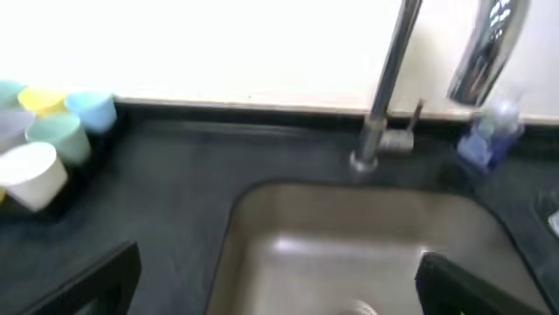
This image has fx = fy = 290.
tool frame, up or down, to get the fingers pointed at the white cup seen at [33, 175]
Move down.
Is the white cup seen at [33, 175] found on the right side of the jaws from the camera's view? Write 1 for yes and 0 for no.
0
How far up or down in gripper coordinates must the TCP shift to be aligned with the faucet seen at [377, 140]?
Go 12.3 centimeters down.
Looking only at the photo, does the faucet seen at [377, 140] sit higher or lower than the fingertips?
In the photo, the faucet seen at [377, 140] appears higher than the fingertips.
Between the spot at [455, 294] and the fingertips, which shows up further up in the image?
The fingertips are further up in the image.
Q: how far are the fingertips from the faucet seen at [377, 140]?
Something like 42.7 centimeters.
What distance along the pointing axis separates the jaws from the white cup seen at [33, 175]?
That'd be 25.5 centimeters.
